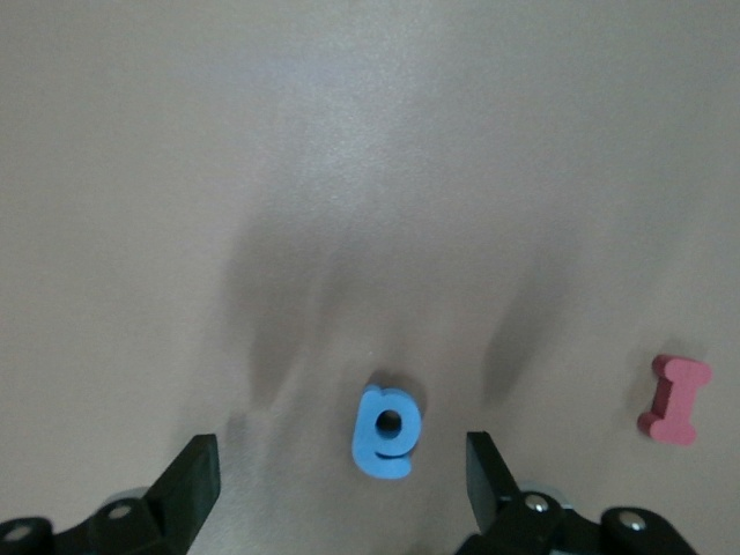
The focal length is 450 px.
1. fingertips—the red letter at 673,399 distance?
0.122 meters
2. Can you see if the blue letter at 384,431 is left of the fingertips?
No
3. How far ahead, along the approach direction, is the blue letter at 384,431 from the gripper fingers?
0.006 meters
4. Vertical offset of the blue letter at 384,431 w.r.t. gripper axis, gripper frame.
Up: 0.001 meters
